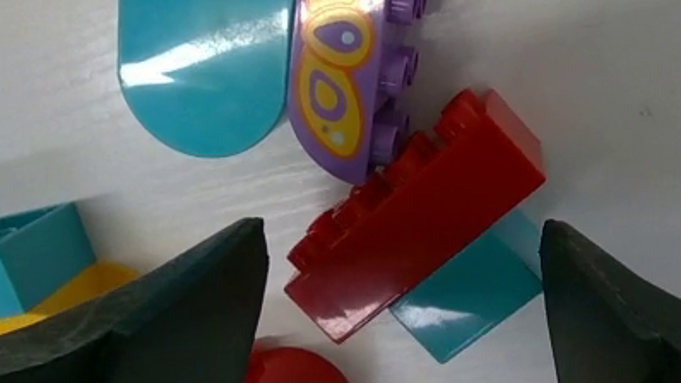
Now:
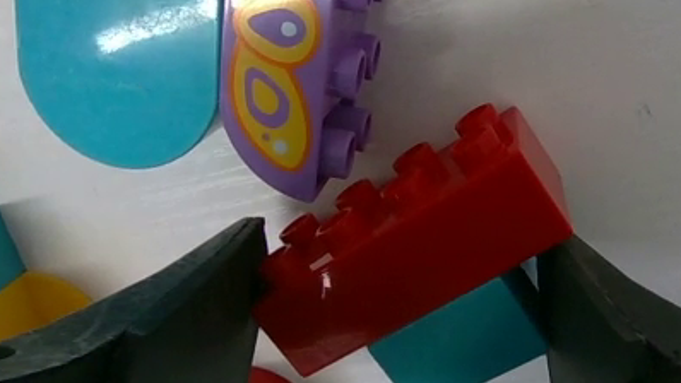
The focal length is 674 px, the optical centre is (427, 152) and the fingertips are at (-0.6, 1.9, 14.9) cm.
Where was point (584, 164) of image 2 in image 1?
[592, 160]
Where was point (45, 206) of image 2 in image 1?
[117, 200]
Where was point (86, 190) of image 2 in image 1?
[155, 186]
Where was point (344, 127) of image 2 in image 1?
[390, 123]
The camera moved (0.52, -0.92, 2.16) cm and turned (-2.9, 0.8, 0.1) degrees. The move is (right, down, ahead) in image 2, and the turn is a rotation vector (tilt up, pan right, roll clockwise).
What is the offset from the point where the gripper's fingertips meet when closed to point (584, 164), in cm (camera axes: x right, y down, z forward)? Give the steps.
Same point in image 1: (592, 160)
Lens distortion: small
Without the rotation = (592, 160) rotated by (2.9, -0.8, -0.1) degrees = (582, 126)
Disparity in y = 126 - 164 = -38 px
Pixels from centre = 126 - 152 = -26 px
Depth = (focal length * move down - pixels from centre * move ahead) / disparity = (674 * (-0.92) - (-26) * 2.16) / (-38) = (-620.08 - (-56.16)) / (-38) = -563.92 / (-38) = 14.8 cm
Right of the camera = (x - centre x) * depth / focal length = (584 - 427) * 14.8 / 674 = 3.4 cm
Down from the camera = (y - centre y) * depth / focal length = (164 - 152) * 14.8 / 674 = 0.3 cm
Offset = (right, down, depth) - fingertips = (3.4, 0.3, 14.8) - (-0.6, 1.9, 14.9) = (4.0, -1.6, -0.1) cm
If I closed now, would that point be between the fingertips? maybe
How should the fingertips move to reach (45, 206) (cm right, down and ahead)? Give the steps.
Same point in image 1: (117, 200)
Lens distortion: small
Without the rotation = (117, 200) rotated by (2.9, -0.8, -0.1) degrees = (106, 167)
Disparity in x = 106 - 45 = 61 px
Pixels from centre = 106 - 427 = -321 px
Depth = (focal length * move right - pixels from centre * move ahead) / disparity = (674 * 0.52 - (-321) * 2.16) / 61 = (350.48 - (-693.36)) / 61 = 1043.84 / 61 = 17.1 cm
Right of the camera ≈ -9.9 cm
Down from the camera ≈ 1.4 cm
Offset = (right, down, depth) - fingertips = (-9.9, 1.4, 17.1) - (-0.6, 1.9, 14.9) = (-9.3, -0.5, 2.2) cm
If I closed now, would that point be between the fingertips? no
